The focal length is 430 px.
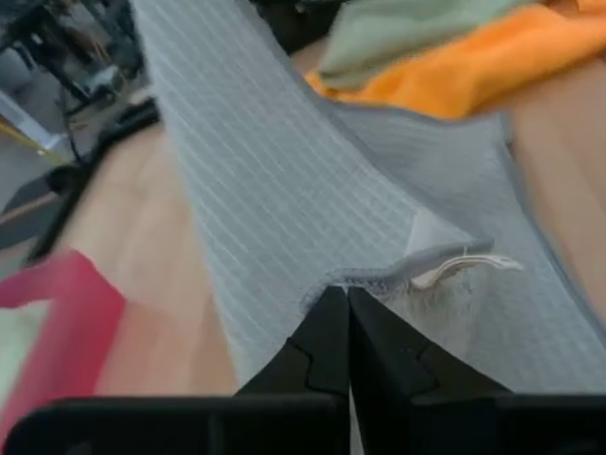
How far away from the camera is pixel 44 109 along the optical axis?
14.747 ft

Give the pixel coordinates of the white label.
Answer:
(427, 277)

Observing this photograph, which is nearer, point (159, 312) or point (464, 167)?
point (464, 167)

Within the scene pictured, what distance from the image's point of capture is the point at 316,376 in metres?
0.063

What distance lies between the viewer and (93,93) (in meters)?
4.168

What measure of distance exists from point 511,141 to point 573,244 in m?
0.097

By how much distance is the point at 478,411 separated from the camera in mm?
40

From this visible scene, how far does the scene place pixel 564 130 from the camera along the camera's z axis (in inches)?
11.06

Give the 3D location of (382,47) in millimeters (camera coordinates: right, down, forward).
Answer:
(75, -170, 405)

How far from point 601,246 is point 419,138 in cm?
12.9

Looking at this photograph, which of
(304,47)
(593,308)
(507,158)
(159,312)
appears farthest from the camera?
(304,47)

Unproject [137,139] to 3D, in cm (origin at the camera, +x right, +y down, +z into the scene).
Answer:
(-25.8, -13.6, 67.0)

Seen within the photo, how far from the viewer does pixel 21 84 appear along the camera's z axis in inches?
179.38

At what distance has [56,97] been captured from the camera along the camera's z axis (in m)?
4.552

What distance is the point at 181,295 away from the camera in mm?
372

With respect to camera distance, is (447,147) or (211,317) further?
(211,317)

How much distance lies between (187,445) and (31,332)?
0.426 metres

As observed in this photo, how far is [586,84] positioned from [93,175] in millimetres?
643
